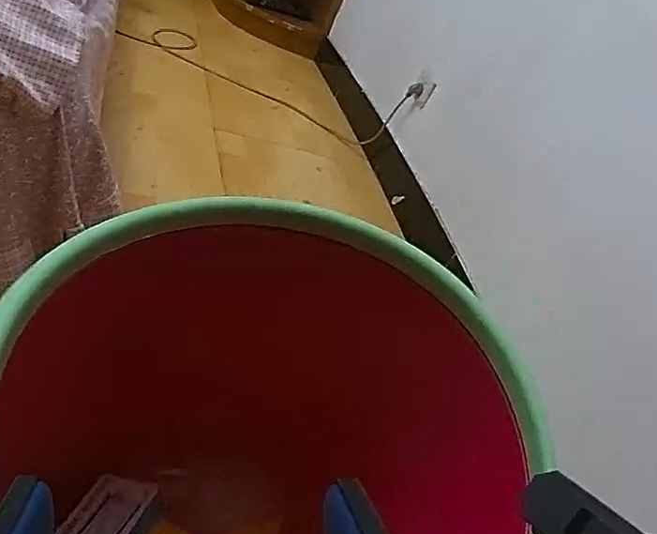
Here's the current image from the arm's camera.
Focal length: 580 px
Query: Need depth of pixel (259, 201) from the camera. (in millimeters) Number only.
Result: 267
Query: What distance is pixel (71, 99) from the camera at? (in millimeters) Number only.
Result: 566
Query: How far does pixel (341, 252) lie from the point of view of this shot? (in millimeters) Number only.
Result: 285
Query: How far back from the lens is pixel (650, 74)? (in millimeters) Number only.
Result: 890
Query: Pixel (276, 11) closer than pixel (170, 342)? Return a boolean.
Result: false
Query: What's the camera's distance to pixel (515, 72)? (in millimeters) Number only.
Result: 1236
Query: What is the Euclidean distance between pixel (71, 99) and pixel (515, 72)? (in millimeters) Number only.
Result: 1011
Query: What distance is there between pixel (259, 201) and pixel (276, 11)? (in millimeters) Number only.
Result: 2289
